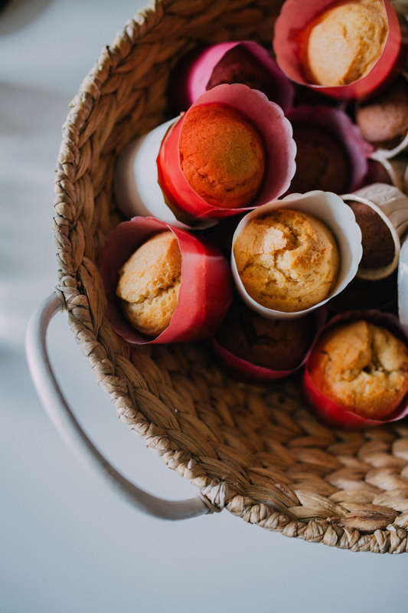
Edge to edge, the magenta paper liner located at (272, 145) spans 65mm.
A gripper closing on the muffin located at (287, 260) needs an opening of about 55mm.
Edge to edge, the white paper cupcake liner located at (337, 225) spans 74mm.
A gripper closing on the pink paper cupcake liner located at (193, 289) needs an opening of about 72mm.
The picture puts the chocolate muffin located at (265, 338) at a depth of 300mm.
